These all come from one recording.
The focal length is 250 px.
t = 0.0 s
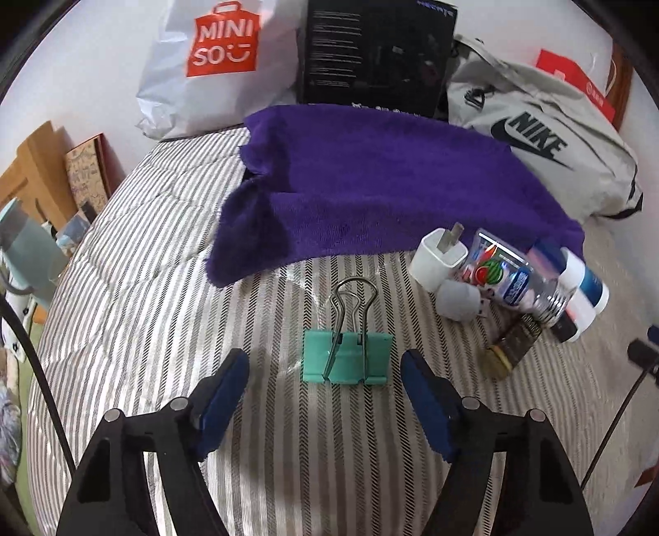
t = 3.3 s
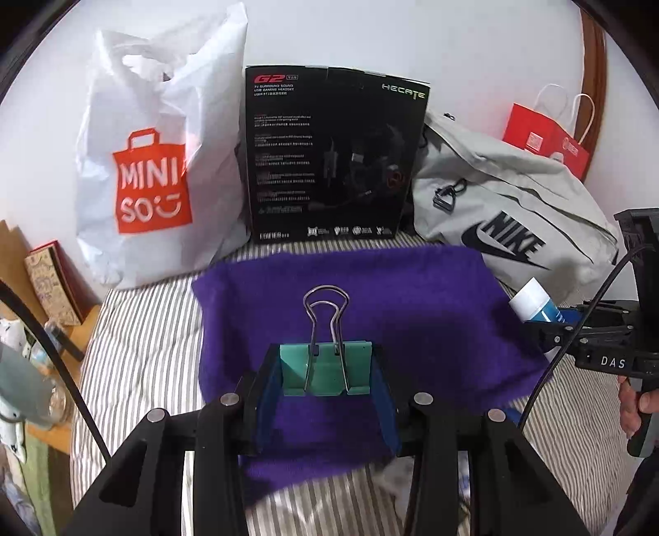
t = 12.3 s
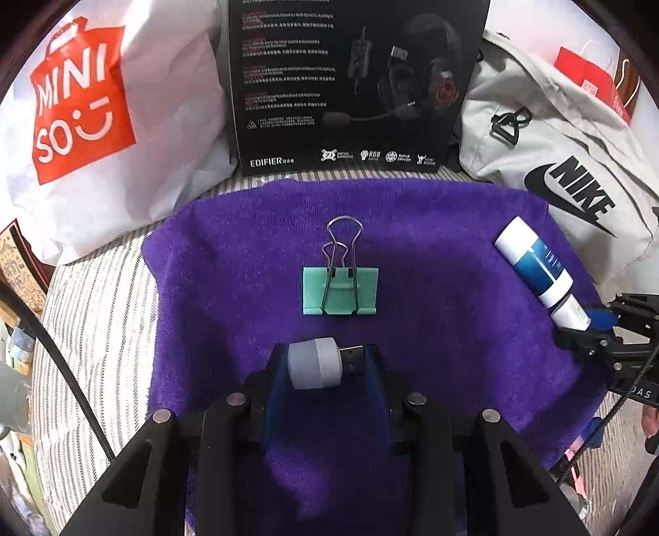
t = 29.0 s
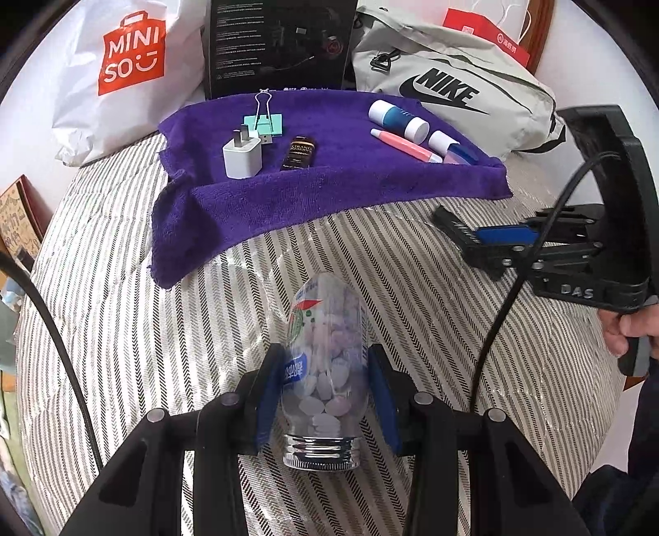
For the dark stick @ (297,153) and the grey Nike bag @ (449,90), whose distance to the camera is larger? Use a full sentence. From the camera's viewpoint, the farther of the dark stick @ (297,153) and the grey Nike bag @ (449,90) is the grey Nike bag.
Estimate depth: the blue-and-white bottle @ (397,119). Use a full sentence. The blue-and-white bottle @ (397,119) has a depth from the camera of 25.2 cm.
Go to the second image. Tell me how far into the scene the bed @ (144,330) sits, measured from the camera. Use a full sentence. The bed @ (144,330) sits 23.0 cm from the camera.
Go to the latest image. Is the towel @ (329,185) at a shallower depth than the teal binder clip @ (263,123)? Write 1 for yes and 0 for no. 1
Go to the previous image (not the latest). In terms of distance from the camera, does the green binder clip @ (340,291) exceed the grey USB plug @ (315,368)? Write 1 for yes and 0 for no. 1
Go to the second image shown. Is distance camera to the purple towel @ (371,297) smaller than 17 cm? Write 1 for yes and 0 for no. 0
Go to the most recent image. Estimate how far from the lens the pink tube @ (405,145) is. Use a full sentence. The photo places the pink tube @ (405,145) at a depth of 24.2 cm.
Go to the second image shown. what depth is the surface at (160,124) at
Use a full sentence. Along the camera's viewing axis, the surface at (160,124) is 15.2 cm out.
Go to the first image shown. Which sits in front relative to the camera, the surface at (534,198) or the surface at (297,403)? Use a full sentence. The nearer to the camera, of the surface at (534,198) and the surface at (297,403), is the surface at (297,403).
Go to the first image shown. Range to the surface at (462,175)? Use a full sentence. The range from the camera to the surface at (462,175) is 23.7 cm.
